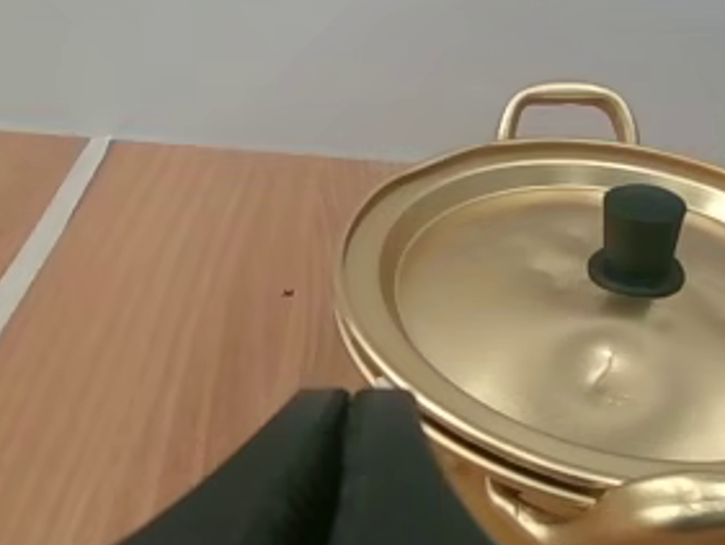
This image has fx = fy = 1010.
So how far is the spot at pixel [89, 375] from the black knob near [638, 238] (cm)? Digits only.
19.5
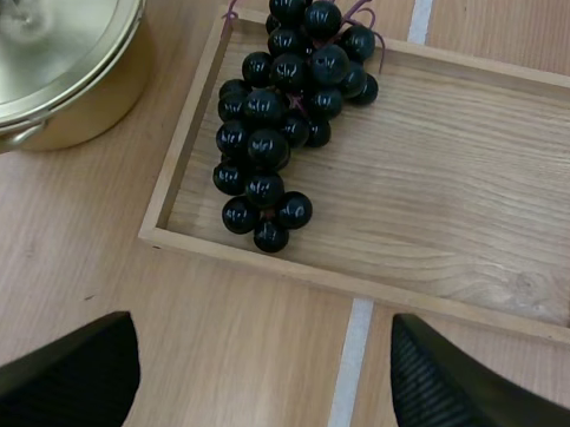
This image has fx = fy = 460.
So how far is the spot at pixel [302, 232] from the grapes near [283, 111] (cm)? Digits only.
7.3
